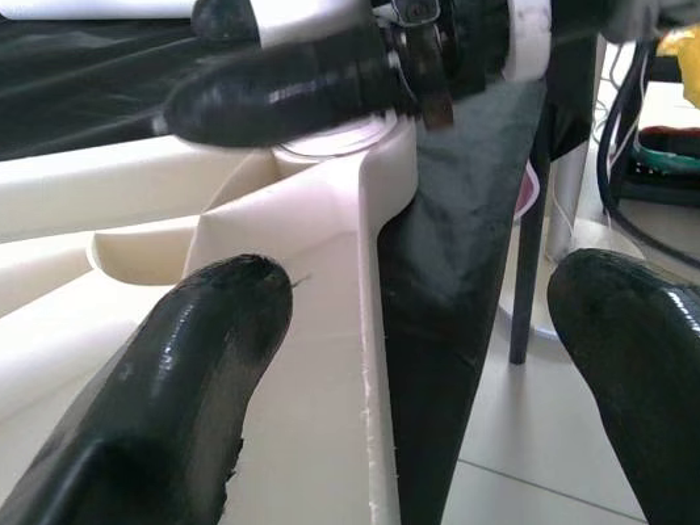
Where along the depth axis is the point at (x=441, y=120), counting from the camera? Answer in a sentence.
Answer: Seen from the camera, the point at (x=441, y=120) lies at a depth of 15.0 cm.
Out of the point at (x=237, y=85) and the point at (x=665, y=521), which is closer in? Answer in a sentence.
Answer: Comparing the point at (x=237, y=85) with the point at (x=665, y=521), the nearer to the camera is the point at (x=665, y=521).
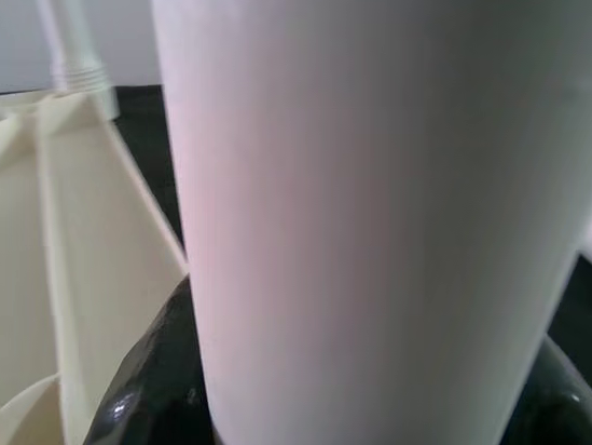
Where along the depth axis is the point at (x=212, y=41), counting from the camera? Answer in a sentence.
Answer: Seen from the camera, the point at (x=212, y=41) lies at a depth of 4.6 cm.
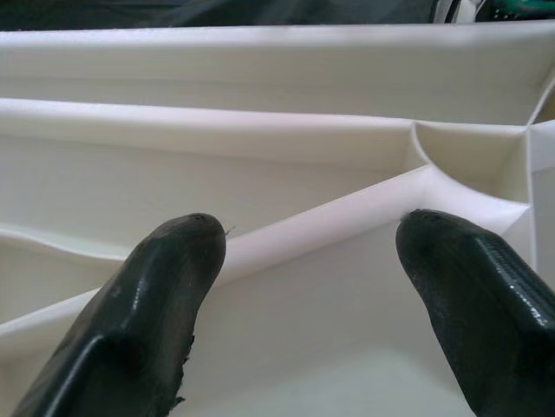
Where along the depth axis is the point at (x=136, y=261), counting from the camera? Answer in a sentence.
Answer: Seen from the camera, the point at (x=136, y=261) lies at a depth of 6.7 cm.
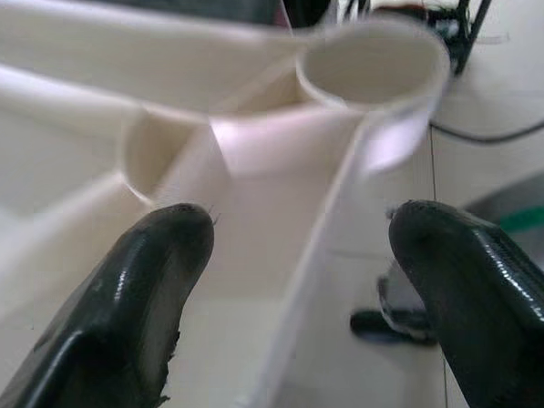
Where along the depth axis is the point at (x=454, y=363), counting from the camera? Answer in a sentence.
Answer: Seen from the camera, the point at (x=454, y=363) lies at a depth of 7.6 cm.
